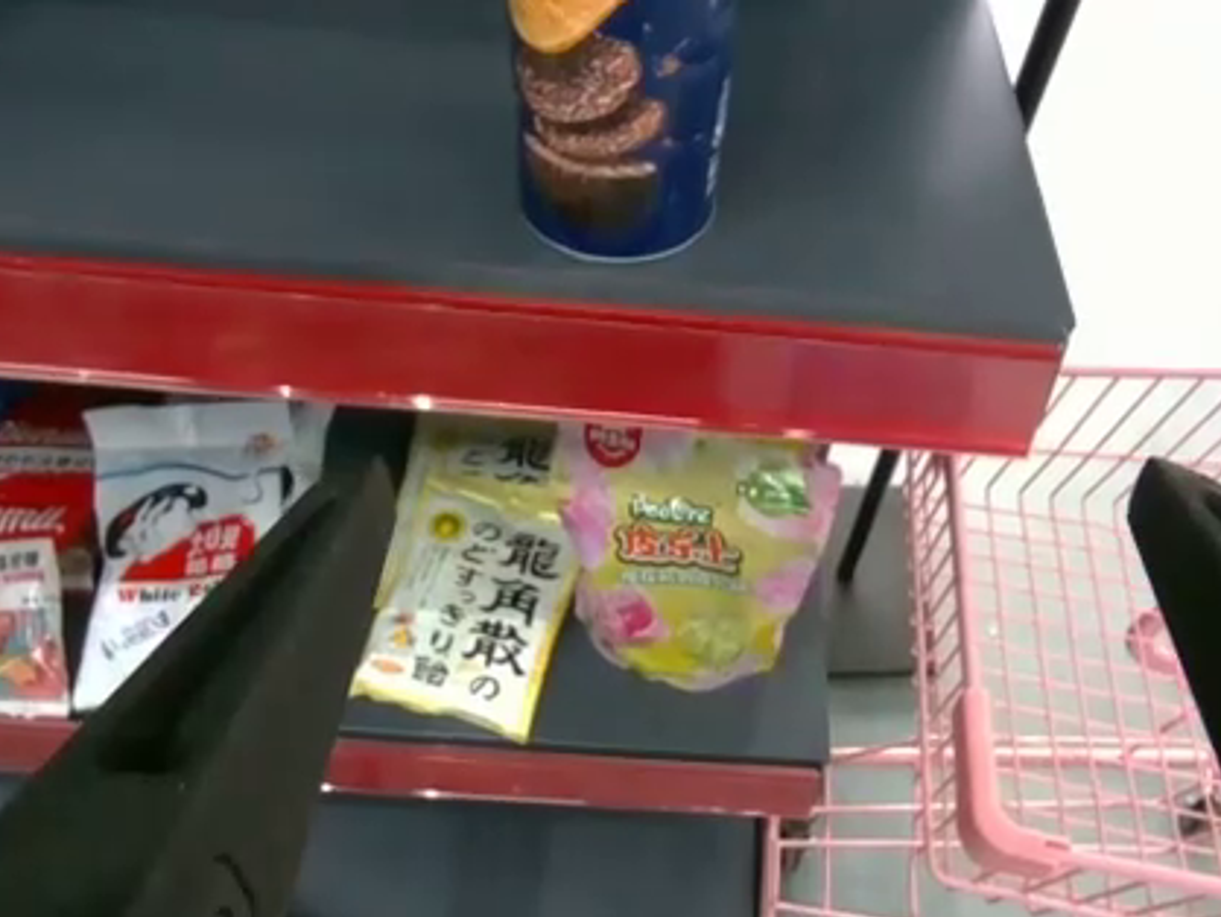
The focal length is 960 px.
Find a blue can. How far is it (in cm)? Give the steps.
Pixel: (617, 121)
Edge pixels: (521, 131), (722, 131)
Size in the image = 722 - 521 = 201 px
Actual size ~ 5.8 cm
Distance from the camera = focal length * actual size / size in the image = 960 * 5.8 / 201 = 27.7 cm
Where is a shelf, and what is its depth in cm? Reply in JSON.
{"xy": [337, 308], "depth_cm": 29.9}
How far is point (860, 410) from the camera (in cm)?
31.9
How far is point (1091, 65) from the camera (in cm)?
215.1
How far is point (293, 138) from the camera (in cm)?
33.4
